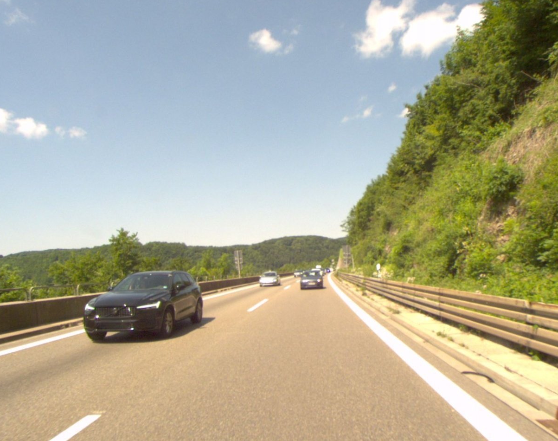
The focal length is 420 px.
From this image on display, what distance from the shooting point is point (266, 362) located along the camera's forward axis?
7345 millimetres

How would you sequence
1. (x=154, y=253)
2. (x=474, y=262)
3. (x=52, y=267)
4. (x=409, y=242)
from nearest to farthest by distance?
(x=474, y=262)
(x=409, y=242)
(x=52, y=267)
(x=154, y=253)

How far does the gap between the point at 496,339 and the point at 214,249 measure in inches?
2207

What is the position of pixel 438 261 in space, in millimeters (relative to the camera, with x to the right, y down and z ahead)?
(5957, 1575, 15332)

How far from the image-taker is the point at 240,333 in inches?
431

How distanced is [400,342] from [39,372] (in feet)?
22.8

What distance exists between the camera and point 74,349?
9765 mm

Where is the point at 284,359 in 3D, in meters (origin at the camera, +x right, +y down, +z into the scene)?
(0.11, 2.57, 7.53)

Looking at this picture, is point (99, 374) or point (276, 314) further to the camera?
point (276, 314)

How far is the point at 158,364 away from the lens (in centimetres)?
767

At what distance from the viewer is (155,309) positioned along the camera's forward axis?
9748 mm

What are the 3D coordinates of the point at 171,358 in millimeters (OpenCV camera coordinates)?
(-2075, 2711, 8109)

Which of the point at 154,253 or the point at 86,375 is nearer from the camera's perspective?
the point at 86,375

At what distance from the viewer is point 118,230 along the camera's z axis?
34530 mm

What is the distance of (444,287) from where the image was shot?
12.8 meters

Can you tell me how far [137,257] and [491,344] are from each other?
31.6 metres

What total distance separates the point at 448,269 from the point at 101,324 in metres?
12.6

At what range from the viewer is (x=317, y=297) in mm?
22669

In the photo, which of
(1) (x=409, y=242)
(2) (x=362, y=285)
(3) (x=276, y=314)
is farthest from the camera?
(2) (x=362, y=285)

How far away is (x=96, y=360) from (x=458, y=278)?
10.8m

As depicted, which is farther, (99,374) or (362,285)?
(362,285)

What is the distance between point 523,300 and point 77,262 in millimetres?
32895

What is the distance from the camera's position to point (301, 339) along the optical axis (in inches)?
381
